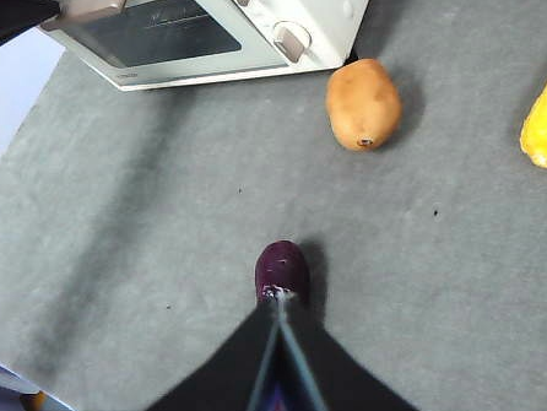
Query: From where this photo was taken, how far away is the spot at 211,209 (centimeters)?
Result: ~58.4 centimeters.
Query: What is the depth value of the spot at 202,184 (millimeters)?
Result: ~610 millimeters.
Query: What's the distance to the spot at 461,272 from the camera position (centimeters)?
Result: ~40.1 centimeters.
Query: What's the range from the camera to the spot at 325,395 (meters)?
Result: ~0.085 meters.
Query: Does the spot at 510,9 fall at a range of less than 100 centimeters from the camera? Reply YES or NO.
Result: YES.
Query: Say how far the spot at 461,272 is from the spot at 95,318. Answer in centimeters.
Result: ~39.7 centimeters.
